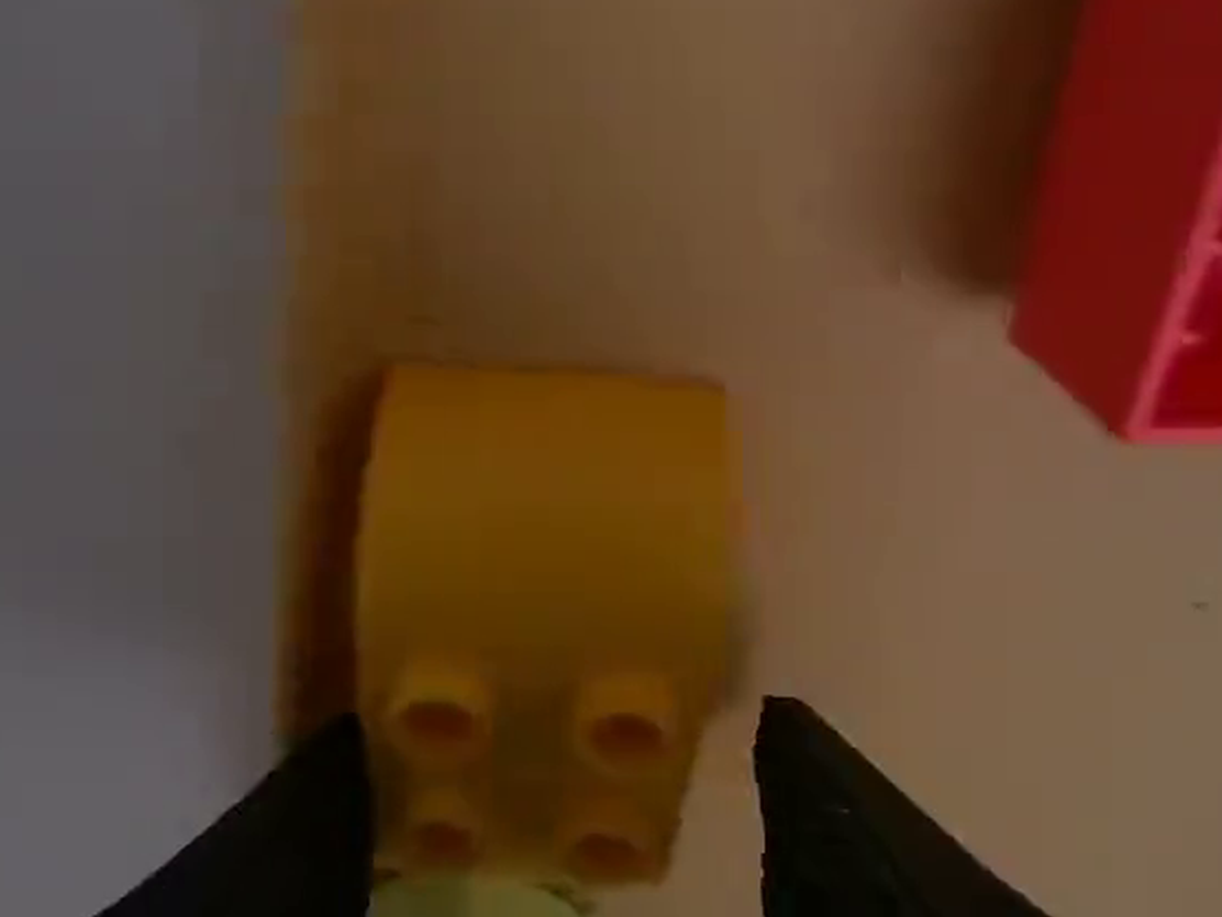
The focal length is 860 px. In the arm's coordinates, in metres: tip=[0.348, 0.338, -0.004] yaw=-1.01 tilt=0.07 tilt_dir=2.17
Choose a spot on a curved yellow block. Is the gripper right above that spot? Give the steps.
Curved yellow block: at (546, 498)
Where the gripper would land: (572, 750)
Offset right in the picture: about -0.003 m
Offset up in the picture: about 0.034 m
Picture right, in the arm's axes = (cos(yaw), sin(yaw)) = (cos(-1.01), sin(-1.01)) = (0.532, -0.847)
Picture up, in the arm's axes = (-sin(yaw), cos(yaw)) = (0.847, 0.532)
Move = offset right * picture right + offset up * picture up = -0.003 * (0.532, -0.847) + 0.034 * (0.847, 0.532) = (0.027, 0.021) m
Goal = tip + move = (0.348, 0.338) + (0.027, 0.021) = (0.375, 0.359) m
Distance to move = sqrt(0.027^2 + 0.021^2) = 0.034 m
Lined up (within 0.02 m)? 0.034 >= 0.02, so no
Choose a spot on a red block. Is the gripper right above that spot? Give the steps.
Red block: at (1141, 188)
Where the gripper would land: (572, 750)
Offset right in the picture: about 0.040 m
Offset up in the picture: about 0.062 m
Picture right, in the arm's axes = (cos(yaw), sin(yaw)) = (cos(-1.01), sin(-1.01)) = (0.532, -0.847)
Picture up, in the arm's axes = (-sin(yaw), cos(yaw)) = (0.847, 0.532)
Move = offset right * picture right + offset up * picture up = 0.040 * (0.532, -0.847) + 0.062 * (0.847, 0.532) = (0.074, -0.001) m
Goal = tip + move = (0.348, 0.338) + (0.074, -0.001) = (0.422, 0.337) m
Distance to move = sqrt(0.074^2 + (-0.001)^2) = 0.074 m
Lined up (within 0.02 m)? 0.074 >= 0.02, so no
